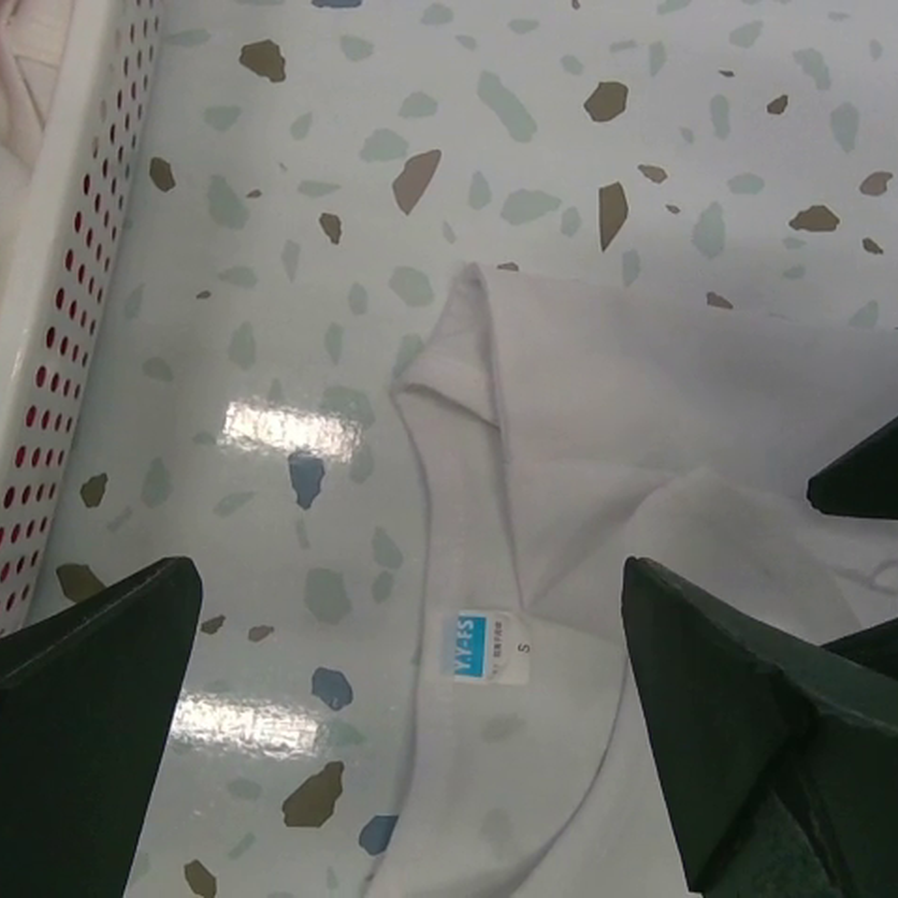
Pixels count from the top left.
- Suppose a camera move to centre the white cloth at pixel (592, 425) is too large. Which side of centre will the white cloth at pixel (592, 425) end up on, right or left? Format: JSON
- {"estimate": "left"}
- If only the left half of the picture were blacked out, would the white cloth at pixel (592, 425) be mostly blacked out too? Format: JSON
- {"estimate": "no"}
